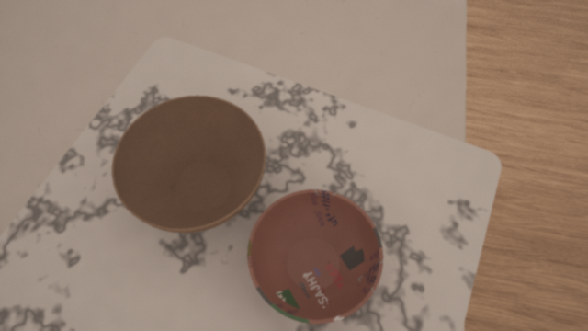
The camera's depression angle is 63 deg.
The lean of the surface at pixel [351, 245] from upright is 48 deg.
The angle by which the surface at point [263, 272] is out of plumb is 36 deg.
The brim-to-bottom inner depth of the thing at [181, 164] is 4.8 cm.
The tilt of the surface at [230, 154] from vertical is 42 deg.
